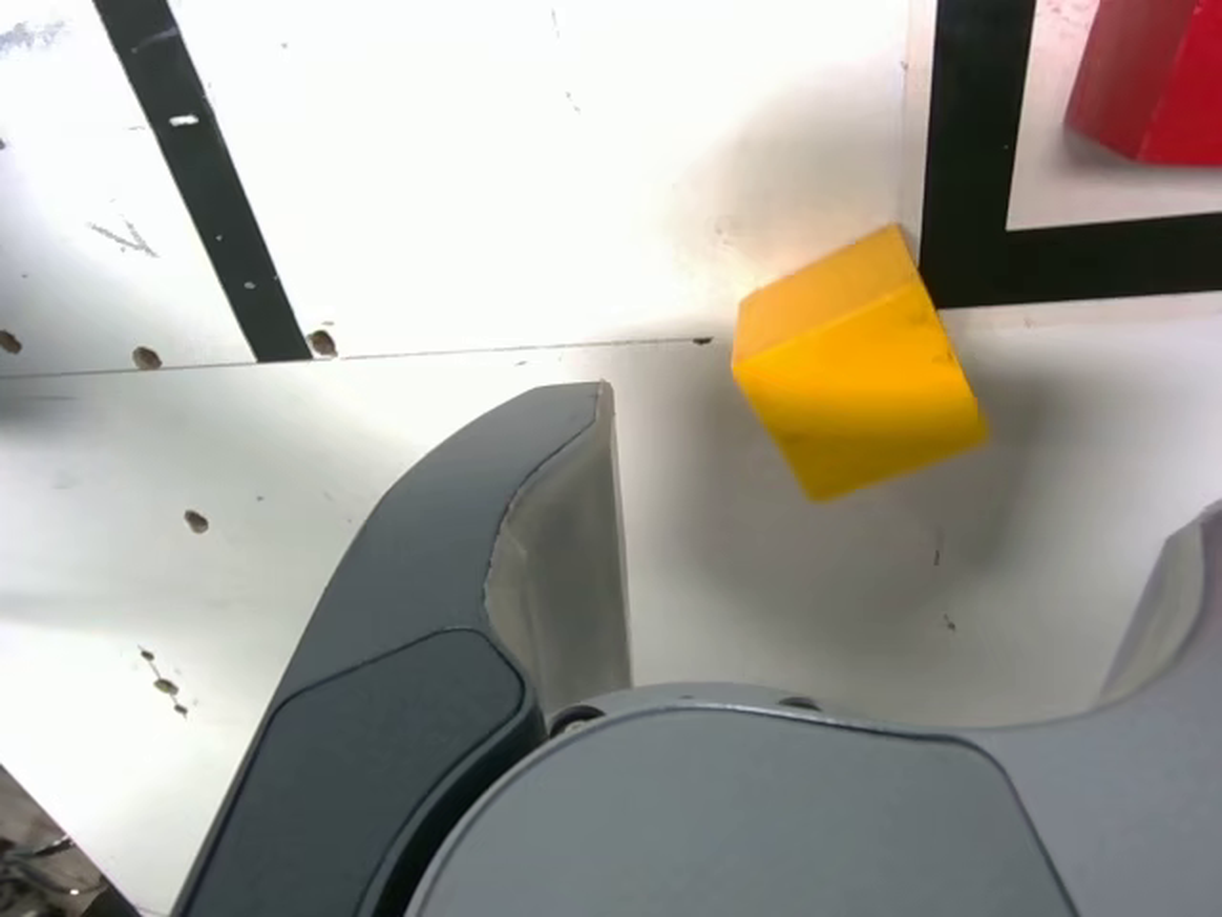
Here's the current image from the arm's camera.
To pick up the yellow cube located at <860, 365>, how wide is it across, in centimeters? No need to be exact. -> 4
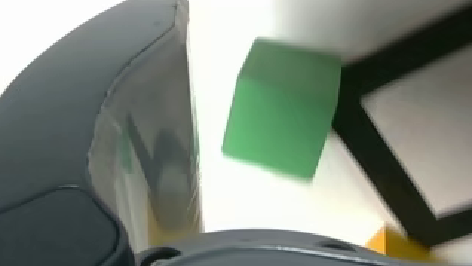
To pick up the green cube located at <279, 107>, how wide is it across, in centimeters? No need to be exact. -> 4
